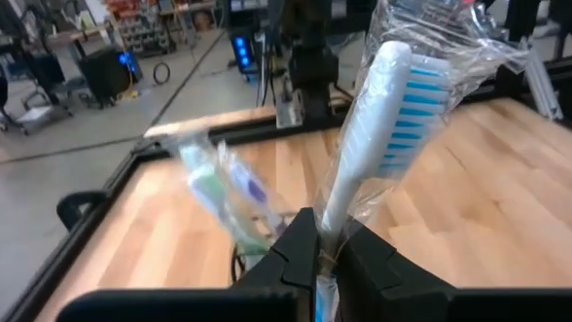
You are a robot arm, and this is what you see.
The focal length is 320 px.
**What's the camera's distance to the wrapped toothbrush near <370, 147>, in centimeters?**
Around 7.4 centimeters.

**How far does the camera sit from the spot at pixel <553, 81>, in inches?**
Around 22.1 inches.

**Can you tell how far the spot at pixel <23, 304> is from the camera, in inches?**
Around 14.1 inches.

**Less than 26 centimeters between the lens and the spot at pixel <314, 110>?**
Nope.

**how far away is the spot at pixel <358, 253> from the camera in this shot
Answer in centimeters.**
Around 7.3 centimeters.

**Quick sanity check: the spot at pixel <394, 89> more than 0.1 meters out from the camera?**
Nope.

